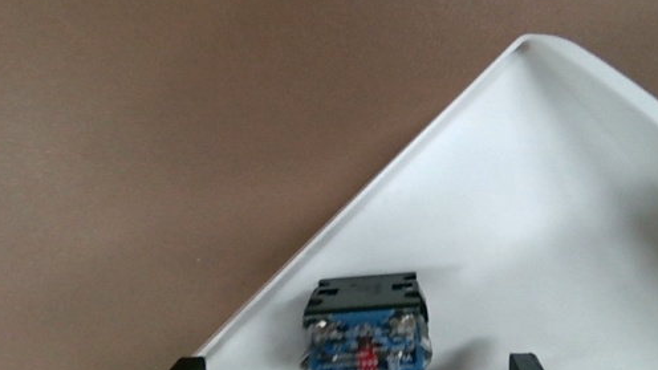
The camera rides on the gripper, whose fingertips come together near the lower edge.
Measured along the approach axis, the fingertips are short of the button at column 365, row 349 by 0.019m.
